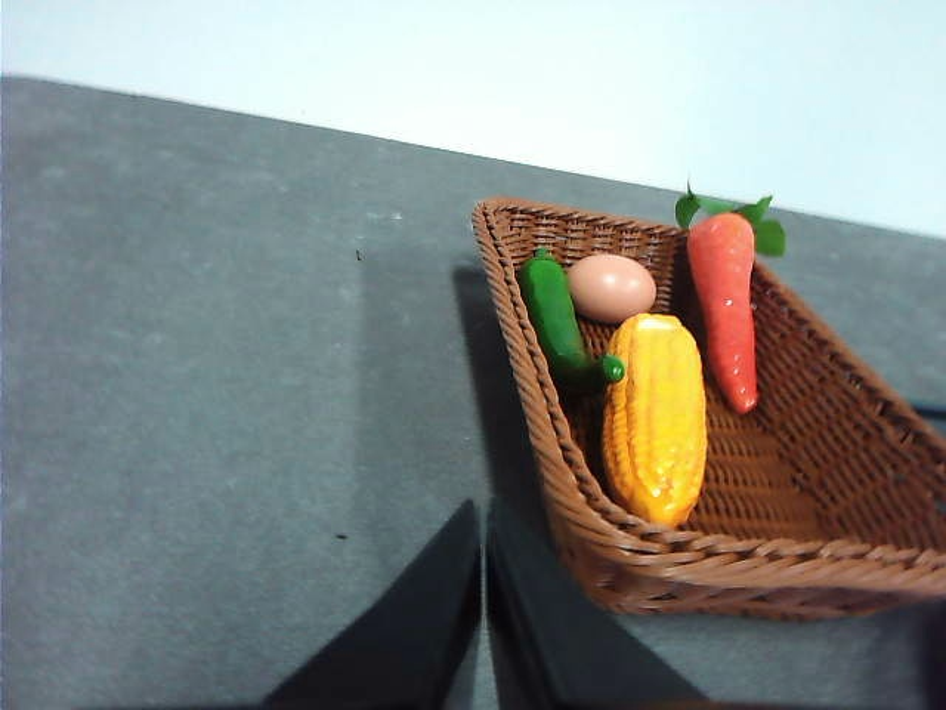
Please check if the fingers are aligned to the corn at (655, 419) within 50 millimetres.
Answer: no
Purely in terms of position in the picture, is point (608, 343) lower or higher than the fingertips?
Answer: higher
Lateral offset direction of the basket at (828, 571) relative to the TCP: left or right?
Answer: right
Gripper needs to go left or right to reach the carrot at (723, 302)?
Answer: right
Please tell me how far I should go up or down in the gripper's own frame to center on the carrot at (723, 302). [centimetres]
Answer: down: 4.3 centimetres
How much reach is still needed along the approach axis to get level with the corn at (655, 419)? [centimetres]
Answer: 15.2 centimetres
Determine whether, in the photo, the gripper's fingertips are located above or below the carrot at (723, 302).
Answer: below
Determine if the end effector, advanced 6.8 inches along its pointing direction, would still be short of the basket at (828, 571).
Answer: no
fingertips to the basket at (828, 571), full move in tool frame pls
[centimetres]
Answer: right: 11.1 centimetres; down: 7.2 centimetres; forward: 7.7 centimetres
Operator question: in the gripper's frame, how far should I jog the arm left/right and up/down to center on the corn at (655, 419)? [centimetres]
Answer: right: 7.2 centimetres; down: 5.4 centimetres
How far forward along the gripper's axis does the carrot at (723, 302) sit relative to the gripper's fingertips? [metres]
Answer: 0.292 metres
